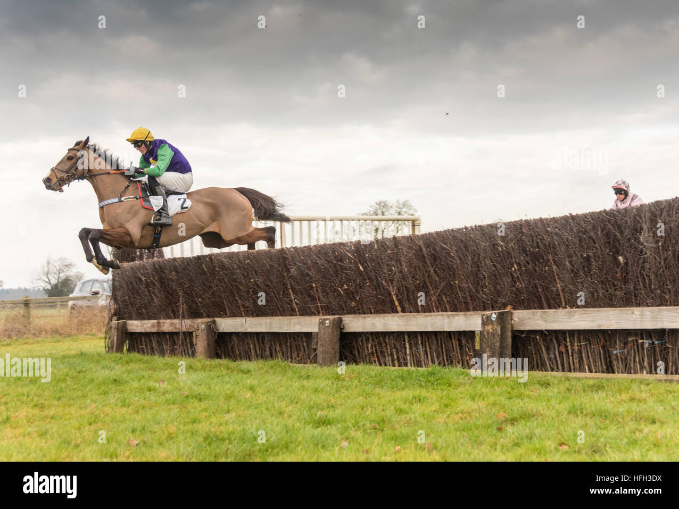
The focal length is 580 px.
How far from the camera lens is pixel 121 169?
997 centimetres

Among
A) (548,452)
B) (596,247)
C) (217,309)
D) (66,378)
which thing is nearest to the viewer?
(548,452)

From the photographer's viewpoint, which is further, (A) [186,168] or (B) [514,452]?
(A) [186,168]

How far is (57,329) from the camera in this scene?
17131 millimetres

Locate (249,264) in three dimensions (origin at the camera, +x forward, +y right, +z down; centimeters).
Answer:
(898, -139, 15)

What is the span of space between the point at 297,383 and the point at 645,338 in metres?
3.69

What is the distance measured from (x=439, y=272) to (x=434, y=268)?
0.25 feet

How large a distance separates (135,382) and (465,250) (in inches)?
166

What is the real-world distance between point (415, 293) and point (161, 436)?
381cm

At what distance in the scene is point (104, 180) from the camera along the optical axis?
9807mm

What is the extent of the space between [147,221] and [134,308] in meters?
1.94

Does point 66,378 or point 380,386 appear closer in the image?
point 380,386

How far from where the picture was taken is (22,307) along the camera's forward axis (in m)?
17.4

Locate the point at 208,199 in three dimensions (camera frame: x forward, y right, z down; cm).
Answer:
(1053, -235, -99)

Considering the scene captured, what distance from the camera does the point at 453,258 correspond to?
704 cm

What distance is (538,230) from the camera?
6482mm

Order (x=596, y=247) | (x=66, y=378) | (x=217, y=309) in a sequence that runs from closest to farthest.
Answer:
1. (x=596, y=247)
2. (x=66, y=378)
3. (x=217, y=309)

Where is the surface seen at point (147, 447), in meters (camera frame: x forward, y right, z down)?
(4.19, -1.37, 1.38)

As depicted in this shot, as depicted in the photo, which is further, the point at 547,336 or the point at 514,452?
the point at 547,336

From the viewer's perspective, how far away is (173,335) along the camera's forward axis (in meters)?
10.2

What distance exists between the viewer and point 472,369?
6.48 m

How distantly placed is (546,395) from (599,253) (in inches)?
69.2

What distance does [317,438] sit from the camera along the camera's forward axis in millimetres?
4227
